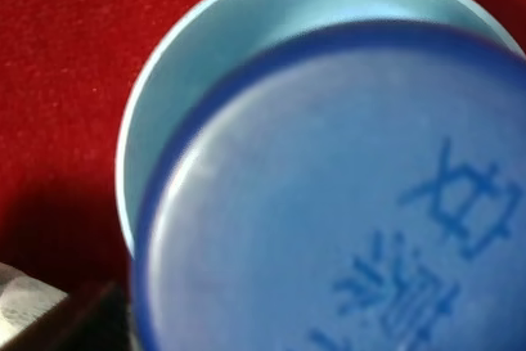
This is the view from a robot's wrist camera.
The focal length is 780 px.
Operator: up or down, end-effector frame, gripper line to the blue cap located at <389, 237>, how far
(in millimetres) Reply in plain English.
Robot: That's 39 mm up, gripper frame.
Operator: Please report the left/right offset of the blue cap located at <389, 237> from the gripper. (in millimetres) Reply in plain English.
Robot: Estimate: 2 mm left.
